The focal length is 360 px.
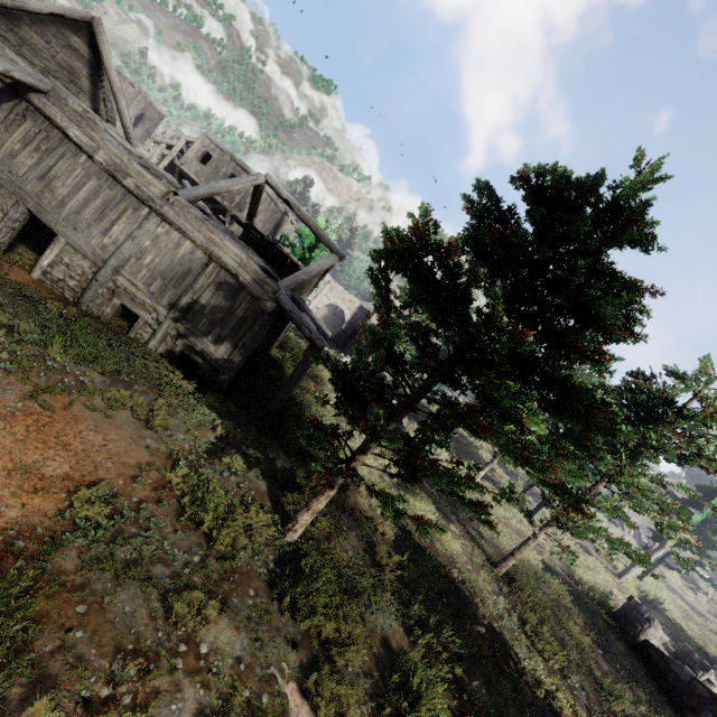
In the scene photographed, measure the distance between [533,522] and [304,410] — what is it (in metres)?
10.2

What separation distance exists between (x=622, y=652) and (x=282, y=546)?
1633 cm

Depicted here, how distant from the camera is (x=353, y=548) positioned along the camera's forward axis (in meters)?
9.66

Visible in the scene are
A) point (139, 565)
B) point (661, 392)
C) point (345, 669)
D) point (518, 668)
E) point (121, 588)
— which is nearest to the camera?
point (121, 588)

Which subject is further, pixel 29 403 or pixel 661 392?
pixel 661 392

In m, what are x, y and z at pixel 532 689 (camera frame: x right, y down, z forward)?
(4.66, 8.85, 9.59)

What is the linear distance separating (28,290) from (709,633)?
47382 millimetres

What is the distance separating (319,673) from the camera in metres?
6.11

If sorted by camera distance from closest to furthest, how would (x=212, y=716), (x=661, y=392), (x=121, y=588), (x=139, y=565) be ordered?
(x=212, y=716), (x=121, y=588), (x=139, y=565), (x=661, y=392)

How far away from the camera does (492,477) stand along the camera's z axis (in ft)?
91.0

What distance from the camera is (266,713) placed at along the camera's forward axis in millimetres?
5133

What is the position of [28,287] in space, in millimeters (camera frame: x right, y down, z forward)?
(-9994, -2155, 10859)

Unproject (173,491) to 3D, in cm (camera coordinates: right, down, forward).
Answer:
(-386, 276, 746)

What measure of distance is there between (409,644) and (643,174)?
11.3m

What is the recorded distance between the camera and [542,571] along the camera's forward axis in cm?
1678

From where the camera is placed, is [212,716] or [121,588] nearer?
[212,716]

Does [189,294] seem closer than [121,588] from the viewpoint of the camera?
No

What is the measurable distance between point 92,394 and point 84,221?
22.8ft

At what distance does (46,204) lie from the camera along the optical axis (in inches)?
444

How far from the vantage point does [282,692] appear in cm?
554

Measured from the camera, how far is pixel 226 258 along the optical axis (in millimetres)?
11812

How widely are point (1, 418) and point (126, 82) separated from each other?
4643 centimetres

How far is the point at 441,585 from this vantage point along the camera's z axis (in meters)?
10.4
